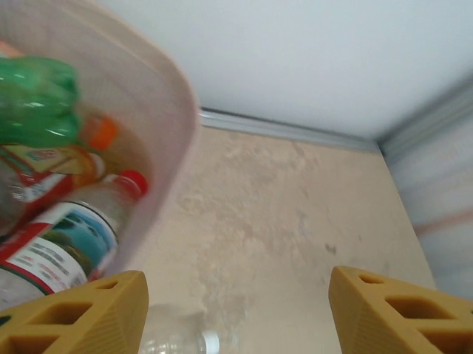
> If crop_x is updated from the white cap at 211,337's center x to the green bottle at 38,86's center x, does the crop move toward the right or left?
left
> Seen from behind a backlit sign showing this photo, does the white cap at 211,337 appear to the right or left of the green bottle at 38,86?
left
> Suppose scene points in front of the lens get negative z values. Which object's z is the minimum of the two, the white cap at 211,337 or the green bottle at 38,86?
the white cap
